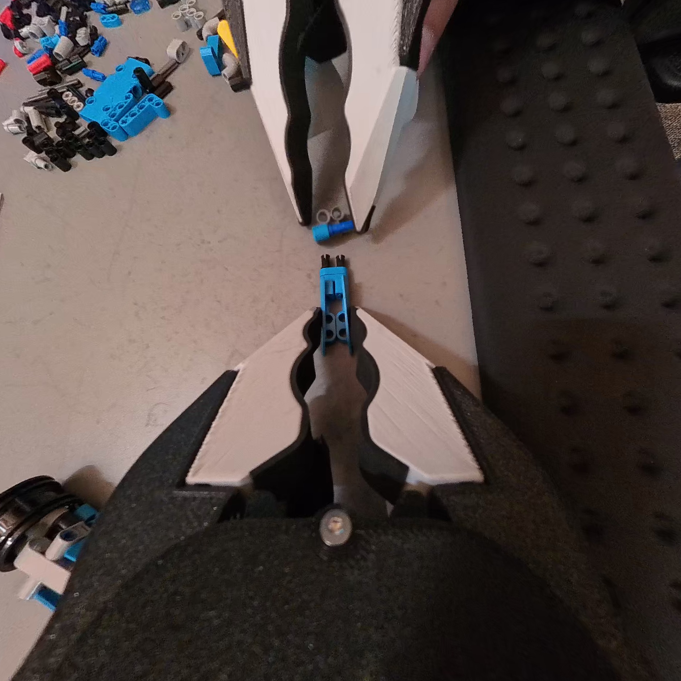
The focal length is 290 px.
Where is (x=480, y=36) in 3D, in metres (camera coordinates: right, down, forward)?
(0.081, -0.177, 0.168)

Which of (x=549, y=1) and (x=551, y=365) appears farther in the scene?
(x=549, y=1)

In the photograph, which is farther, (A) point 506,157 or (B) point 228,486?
(A) point 506,157

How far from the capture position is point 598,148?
0.469 ft

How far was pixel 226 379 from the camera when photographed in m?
0.090

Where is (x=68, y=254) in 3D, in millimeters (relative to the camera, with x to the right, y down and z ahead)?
(-171, -54, 182)

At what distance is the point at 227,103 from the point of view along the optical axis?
20.0 centimetres

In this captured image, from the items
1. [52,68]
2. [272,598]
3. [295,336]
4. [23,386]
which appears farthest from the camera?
[52,68]

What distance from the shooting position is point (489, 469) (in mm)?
66

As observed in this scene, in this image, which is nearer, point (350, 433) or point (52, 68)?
point (350, 433)

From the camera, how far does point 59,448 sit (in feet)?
0.502

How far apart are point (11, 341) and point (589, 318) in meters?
0.304

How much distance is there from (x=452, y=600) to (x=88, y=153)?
291 mm

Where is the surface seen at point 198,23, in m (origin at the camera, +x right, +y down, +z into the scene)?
(-0.105, -0.235, 0.214)

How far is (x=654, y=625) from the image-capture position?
0.099m

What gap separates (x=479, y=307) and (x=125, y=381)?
0.623 feet

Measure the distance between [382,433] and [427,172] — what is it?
16.3cm

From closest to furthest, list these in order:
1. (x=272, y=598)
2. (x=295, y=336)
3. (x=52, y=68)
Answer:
1. (x=272, y=598)
2. (x=295, y=336)
3. (x=52, y=68)

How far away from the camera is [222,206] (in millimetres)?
180

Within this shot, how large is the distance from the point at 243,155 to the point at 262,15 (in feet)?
0.256

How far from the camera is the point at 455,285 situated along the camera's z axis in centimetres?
15.5

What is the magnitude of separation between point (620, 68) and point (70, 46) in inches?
14.59

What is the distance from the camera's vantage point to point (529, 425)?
120 millimetres
